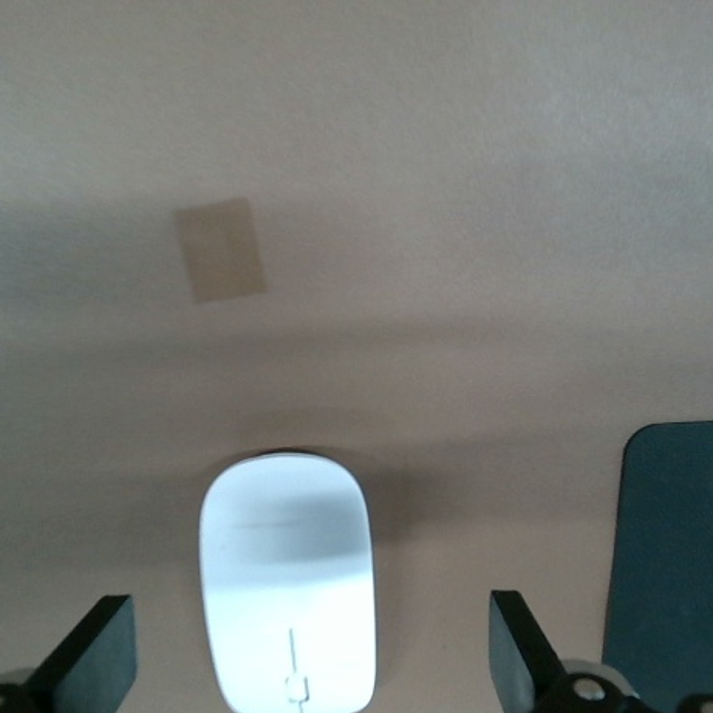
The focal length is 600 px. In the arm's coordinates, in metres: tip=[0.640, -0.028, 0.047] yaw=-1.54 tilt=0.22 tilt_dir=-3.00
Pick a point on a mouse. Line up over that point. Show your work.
Mouse: at (288, 580)
Where the gripper would land: (319, 522)
Gap right in the image ≈ -0.011 m
Gap up in the image ≈ -0.021 m
Image right, in the arm's axes = (cos(yaw), sin(yaw)) = (cos(-1.54), sin(-1.54)) = (0.031, -1.000)
Image up, in the arm's axes = (-sin(yaw), cos(yaw)) = (1.000, 0.031)
Move = gap right * image right + gap up * image up = -0.011 * (0.031, -1.000) + (-0.021) * (1.000, 0.031) = (-0.021, 0.010) m
Goal = tip + move = (0.640, -0.028) + (-0.021, 0.010) = (0.619, -0.018) m
Length of the move = sqrt((-0.021)^2 + 0.010^2) = 0.023 m
Lined up already (within 0.02 m)? 0.023 >= 0.02, so no
